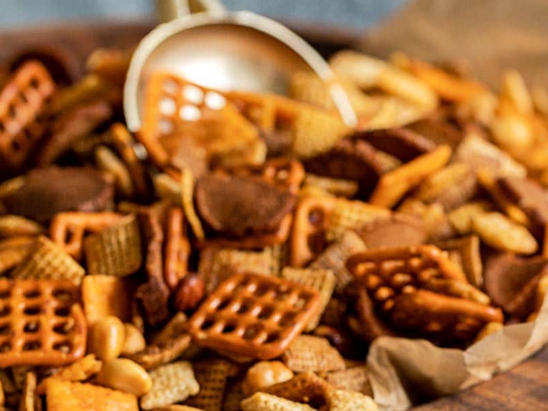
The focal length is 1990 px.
Give an estimate of the distance between the waffle pretzel seen at (252, 316) and the brown parchment paper seen at (494, 37). Reply in plain English.
=> Just about 23 cm.
Estimate depth: the waffle pretzel seen at (252, 316). Reply in plain English.
=> Estimated at 53 cm.
Estimate the camera's range to the brown parchment paper. Reply in plain English.
=> It's roughly 71 cm from the lens.
What's the camera depth reading for the surface at (159, 408)? Reply in plain English.
=> Around 51 cm.
How far does the camera sit from the surface at (49, 350)? Reply in plain English.
=> Somewhere near 52 cm.
